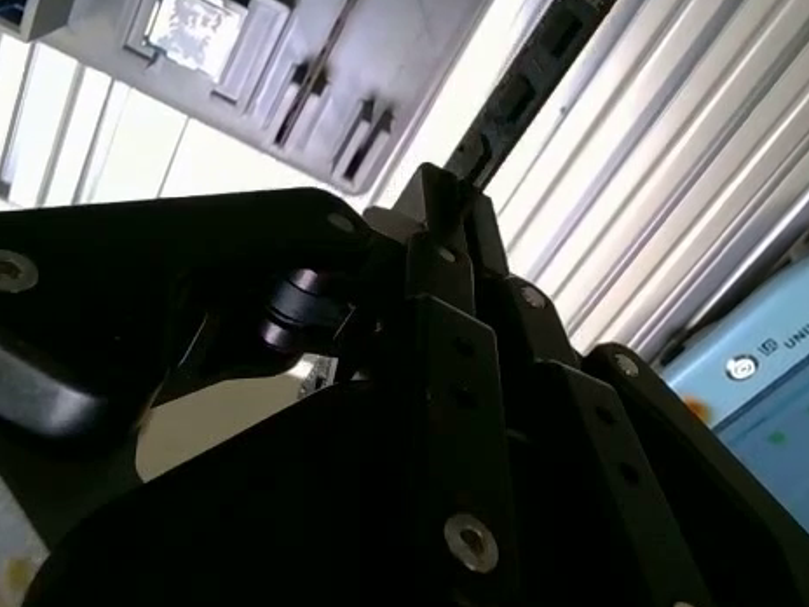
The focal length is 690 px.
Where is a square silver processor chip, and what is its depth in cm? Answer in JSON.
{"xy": [196, 21], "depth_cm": 30.3}
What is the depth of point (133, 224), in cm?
8.7
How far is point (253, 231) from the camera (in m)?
0.098
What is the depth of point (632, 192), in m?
0.360
